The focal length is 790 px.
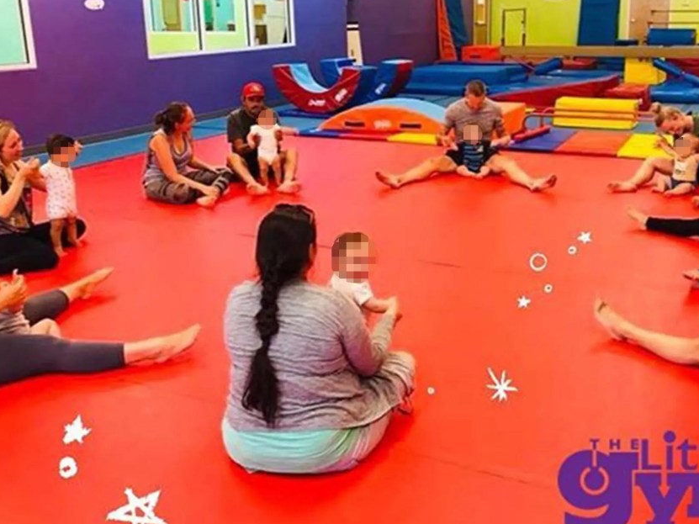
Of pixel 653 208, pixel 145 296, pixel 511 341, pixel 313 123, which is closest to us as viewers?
pixel 511 341

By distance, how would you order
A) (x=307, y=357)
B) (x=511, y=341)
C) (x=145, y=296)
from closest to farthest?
(x=307, y=357), (x=511, y=341), (x=145, y=296)

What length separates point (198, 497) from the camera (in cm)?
282

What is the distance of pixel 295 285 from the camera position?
8.87 feet

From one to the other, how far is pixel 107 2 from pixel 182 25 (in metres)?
2.50

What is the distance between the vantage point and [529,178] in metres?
7.14

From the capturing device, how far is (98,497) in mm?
2868

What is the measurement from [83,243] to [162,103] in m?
6.37

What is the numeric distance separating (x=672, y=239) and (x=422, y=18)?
14316mm

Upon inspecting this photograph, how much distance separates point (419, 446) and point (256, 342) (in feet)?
2.69

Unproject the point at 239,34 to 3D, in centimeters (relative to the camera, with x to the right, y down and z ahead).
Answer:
(-189, -391, 1366)

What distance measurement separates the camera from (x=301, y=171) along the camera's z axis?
8.27 meters

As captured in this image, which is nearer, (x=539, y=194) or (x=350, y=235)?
(x=350, y=235)

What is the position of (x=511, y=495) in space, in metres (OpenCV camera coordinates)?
(0.57, 0.82, 2.75)

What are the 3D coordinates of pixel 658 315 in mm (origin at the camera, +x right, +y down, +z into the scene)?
(1676, 292, 4256)

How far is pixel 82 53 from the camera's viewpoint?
10398 mm

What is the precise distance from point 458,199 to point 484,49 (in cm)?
1235

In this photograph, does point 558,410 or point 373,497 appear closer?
point 373,497

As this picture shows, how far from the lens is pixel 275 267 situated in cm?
264

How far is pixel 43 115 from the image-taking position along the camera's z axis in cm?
999

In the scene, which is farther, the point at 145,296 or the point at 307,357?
the point at 145,296

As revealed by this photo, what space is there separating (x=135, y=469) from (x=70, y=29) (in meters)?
8.52

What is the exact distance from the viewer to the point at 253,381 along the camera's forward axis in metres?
2.70
